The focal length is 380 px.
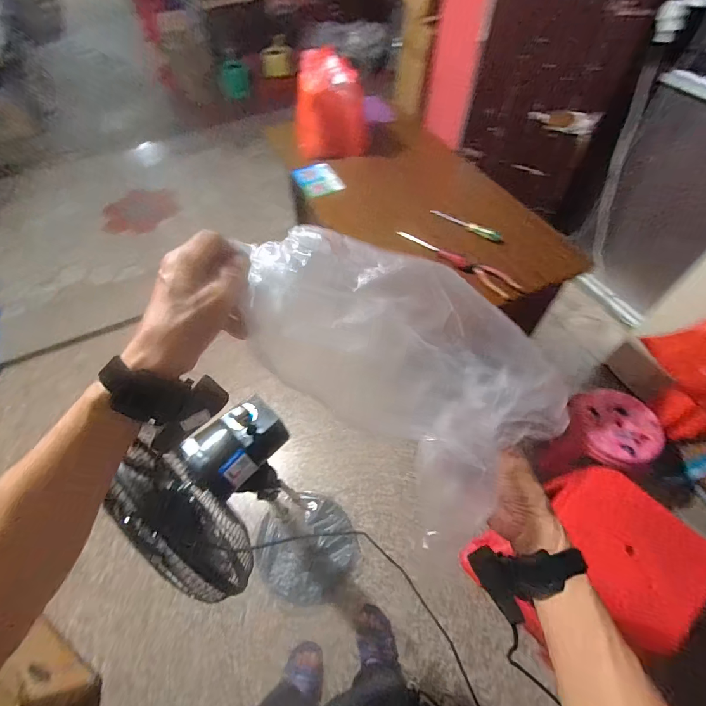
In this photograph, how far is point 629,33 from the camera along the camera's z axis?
3.897ft

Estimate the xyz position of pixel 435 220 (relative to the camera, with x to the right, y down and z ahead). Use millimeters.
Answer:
(242, -393, 1119)

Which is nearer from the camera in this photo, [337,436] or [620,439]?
[620,439]

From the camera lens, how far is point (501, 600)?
401 millimetres

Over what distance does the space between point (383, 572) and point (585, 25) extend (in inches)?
74.31

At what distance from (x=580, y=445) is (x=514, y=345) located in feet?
3.175

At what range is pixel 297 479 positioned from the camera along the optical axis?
1.365 m

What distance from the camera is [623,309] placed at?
5.259 feet

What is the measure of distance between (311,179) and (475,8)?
1.057 meters

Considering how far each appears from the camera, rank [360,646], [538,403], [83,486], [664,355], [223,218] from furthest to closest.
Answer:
[223,218] > [664,355] > [360,646] > [538,403] > [83,486]

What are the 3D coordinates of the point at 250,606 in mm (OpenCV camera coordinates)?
(-327, 800, 1186)

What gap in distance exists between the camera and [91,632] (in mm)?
1129

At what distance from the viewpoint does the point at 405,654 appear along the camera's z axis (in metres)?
1.130

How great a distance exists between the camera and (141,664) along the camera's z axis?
3.550ft

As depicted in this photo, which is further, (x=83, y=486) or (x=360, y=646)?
(x=360, y=646)

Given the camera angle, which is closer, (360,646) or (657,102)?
(360,646)

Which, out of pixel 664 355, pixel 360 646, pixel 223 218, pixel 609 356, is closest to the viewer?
pixel 360 646

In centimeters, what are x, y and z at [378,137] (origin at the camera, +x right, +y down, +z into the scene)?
(9.1, -79.8, 138.5)

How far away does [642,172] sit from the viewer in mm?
1382

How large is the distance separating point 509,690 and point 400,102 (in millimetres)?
2346

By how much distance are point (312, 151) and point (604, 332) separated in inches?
56.63

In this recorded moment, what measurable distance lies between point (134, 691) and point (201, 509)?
0.918 metres

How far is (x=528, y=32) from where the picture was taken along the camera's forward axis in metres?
1.323
